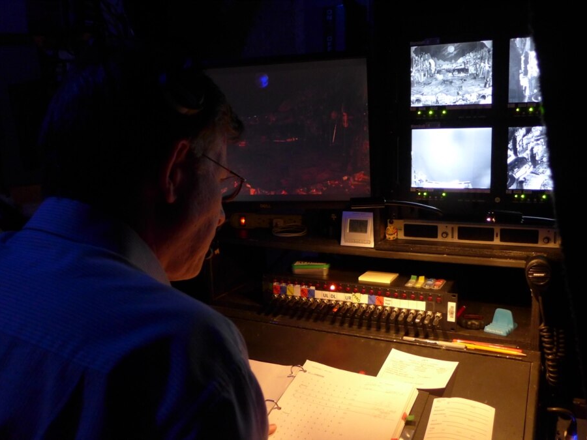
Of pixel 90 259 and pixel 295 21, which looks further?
pixel 295 21

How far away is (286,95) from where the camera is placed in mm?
1593

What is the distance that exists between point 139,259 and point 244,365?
265 mm

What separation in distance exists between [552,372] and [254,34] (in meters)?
1.58

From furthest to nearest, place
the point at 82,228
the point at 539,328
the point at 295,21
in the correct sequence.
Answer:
the point at 295,21, the point at 539,328, the point at 82,228

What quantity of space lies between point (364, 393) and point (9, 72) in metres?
1.63

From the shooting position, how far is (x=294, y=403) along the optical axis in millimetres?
1176

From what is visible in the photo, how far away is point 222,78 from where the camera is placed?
1.66 meters

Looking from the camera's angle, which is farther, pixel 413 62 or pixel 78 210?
pixel 413 62

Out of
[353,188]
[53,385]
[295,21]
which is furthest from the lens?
[295,21]

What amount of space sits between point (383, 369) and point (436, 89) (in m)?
0.76

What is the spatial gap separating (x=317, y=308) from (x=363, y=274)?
172 millimetres

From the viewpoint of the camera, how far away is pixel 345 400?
1156 millimetres

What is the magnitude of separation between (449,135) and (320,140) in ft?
1.25

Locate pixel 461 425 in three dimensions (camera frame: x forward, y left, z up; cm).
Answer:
(105, -34, -42)

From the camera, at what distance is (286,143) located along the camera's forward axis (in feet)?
5.34

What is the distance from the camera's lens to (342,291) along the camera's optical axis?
1543 mm

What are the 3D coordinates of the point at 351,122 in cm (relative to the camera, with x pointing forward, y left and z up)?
(152, -17, 28)

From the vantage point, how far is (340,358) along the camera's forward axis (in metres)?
1.36

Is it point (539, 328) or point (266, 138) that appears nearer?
point (539, 328)

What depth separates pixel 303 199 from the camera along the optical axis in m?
1.61

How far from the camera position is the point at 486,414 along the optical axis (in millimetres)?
1077

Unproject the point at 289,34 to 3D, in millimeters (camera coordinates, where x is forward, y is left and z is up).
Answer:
(1994, 14, 702)
